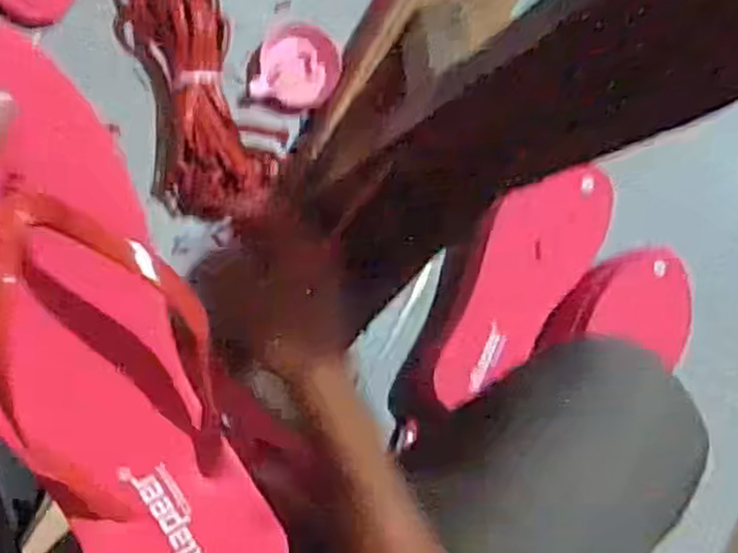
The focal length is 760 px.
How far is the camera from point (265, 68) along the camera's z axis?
0.68 meters

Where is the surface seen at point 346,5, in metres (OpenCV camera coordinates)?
(-0.030, -0.242, 0.740)

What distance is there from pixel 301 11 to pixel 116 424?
1.799 feet

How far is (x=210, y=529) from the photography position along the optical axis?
11.50 inches

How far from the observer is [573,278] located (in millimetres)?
733

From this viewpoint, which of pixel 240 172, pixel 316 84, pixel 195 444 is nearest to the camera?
pixel 195 444

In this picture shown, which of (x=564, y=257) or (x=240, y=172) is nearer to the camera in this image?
(x=240, y=172)

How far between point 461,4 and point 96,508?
1.783 feet

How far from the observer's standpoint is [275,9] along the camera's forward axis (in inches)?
28.72

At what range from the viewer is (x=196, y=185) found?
62.5cm

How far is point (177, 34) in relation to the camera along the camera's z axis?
0.62 meters

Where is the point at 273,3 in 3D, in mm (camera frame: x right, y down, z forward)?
(-95, -249, 734)

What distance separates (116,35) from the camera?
2.171 feet

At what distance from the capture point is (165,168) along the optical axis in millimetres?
653

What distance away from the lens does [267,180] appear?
64.4cm

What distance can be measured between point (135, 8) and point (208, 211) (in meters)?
0.19

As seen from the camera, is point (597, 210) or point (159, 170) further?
point (597, 210)

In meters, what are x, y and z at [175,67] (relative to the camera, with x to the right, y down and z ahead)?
(-0.162, -0.170, 0.626)

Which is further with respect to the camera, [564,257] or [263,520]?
[564,257]

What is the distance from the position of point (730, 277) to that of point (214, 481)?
0.64 m

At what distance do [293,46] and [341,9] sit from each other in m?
0.07

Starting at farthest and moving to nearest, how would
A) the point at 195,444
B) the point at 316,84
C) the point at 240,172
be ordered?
the point at 316,84 > the point at 240,172 > the point at 195,444

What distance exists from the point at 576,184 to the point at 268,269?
278 millimetres
